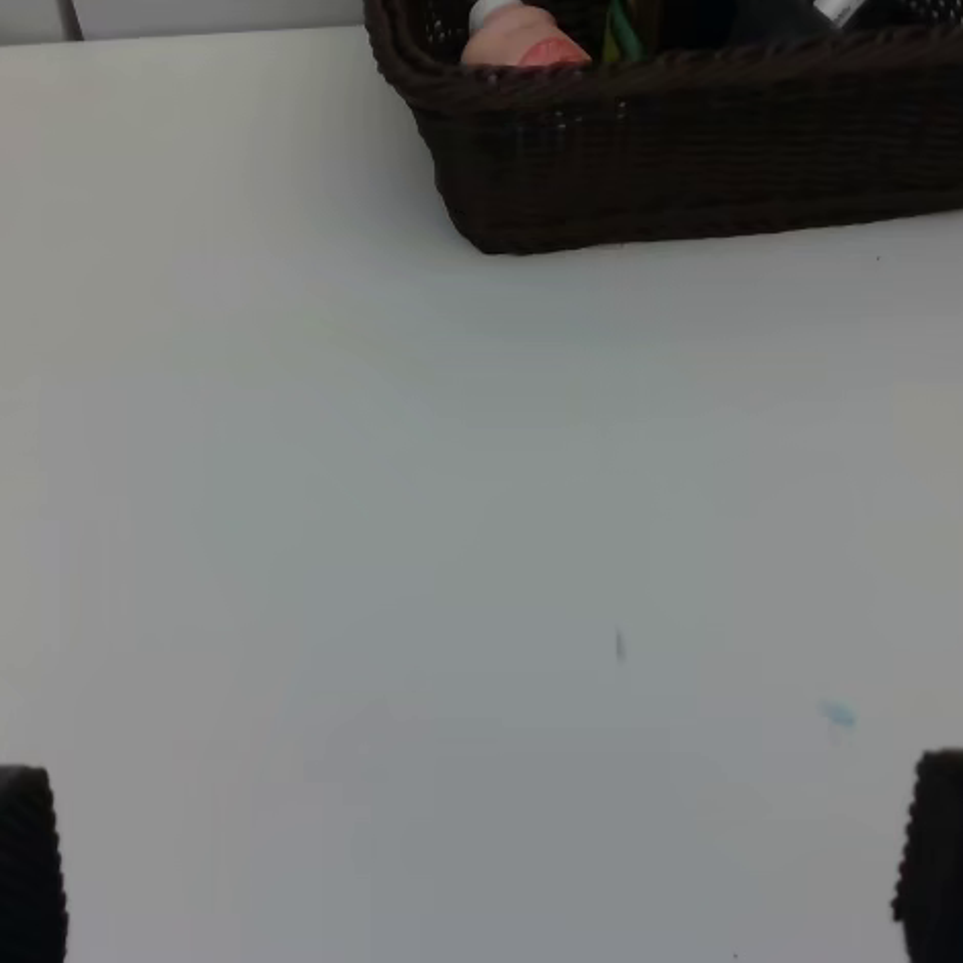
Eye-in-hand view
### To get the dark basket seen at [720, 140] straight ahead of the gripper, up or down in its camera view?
up

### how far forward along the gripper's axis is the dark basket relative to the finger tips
37.4 centimetres

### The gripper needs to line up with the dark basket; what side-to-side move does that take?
10.0 centimetres right

